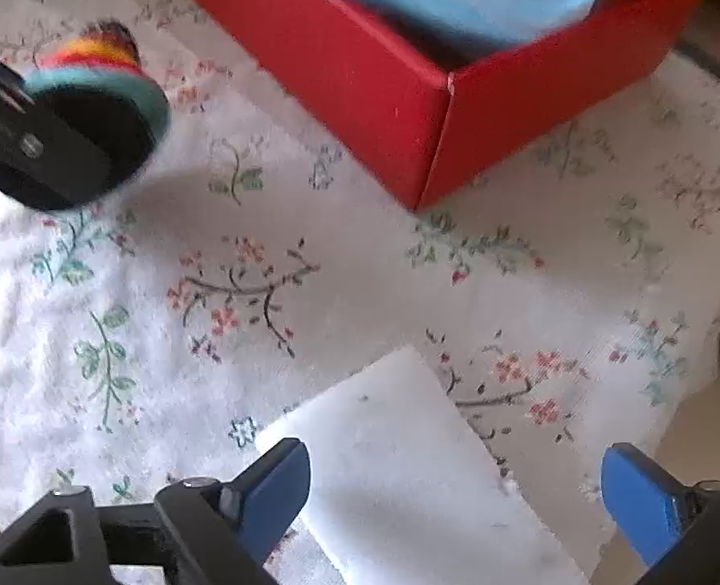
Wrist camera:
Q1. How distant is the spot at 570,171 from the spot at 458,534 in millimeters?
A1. Somewhere around 166 mm.

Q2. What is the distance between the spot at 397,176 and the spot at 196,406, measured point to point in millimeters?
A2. It's about 108 mm.

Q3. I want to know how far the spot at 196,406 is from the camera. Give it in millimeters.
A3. Somewhere near 191 mm.

